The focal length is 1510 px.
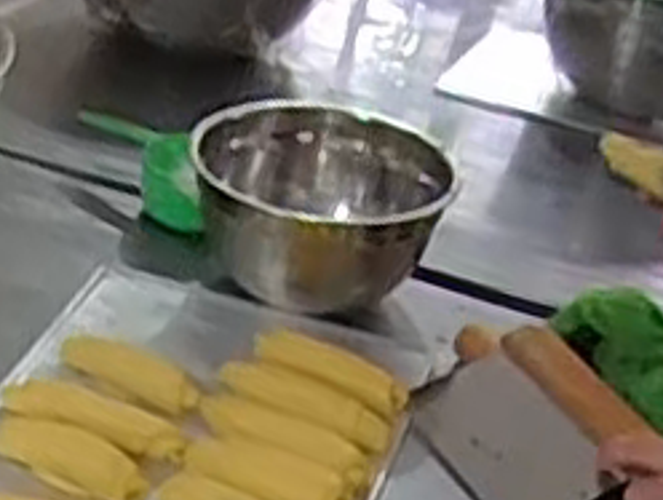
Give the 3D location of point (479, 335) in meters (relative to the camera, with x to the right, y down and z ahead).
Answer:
(0.101, 0.059, 1.050)

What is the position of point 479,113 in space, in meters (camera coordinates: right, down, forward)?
(0.142, -0.131, 1.489)

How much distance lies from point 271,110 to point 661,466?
1.295 feet

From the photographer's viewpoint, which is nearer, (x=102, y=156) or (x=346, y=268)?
(x=346, y=268)

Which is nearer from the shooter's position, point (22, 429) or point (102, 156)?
point (22, 429)

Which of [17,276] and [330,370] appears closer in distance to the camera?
[330,370]

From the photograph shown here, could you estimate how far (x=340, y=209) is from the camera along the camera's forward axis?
110.6cm

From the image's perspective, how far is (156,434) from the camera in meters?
0.909

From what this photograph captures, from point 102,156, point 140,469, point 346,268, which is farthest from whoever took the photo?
point 102,156

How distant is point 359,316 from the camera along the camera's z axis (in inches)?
41.93

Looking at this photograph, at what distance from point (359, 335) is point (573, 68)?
527mm

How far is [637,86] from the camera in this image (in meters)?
1.495

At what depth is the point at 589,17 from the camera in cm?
142.1

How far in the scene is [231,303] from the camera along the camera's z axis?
1064 millimetres

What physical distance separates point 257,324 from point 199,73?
1.598 ft

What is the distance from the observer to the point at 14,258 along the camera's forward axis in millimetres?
1127

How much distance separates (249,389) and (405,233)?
15.0 cm

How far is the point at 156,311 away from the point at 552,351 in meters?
0.273

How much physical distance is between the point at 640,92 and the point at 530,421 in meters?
0.618

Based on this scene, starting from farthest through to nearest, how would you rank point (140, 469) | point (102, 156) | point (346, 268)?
point (102, 156) > point (346, 268) > point (140, 469)

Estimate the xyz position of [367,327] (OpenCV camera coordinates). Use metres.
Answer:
(0.025, 0.054, 1.063)

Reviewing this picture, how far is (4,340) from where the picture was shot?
1.054 m

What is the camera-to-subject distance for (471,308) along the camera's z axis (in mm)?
1105
